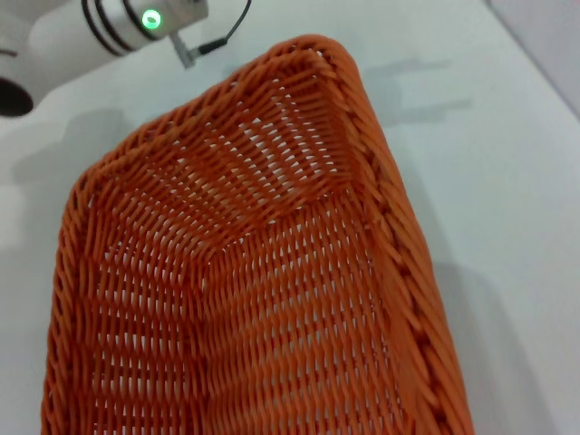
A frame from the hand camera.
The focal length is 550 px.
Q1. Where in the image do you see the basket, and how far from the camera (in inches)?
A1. (255,273), 16.7 inches

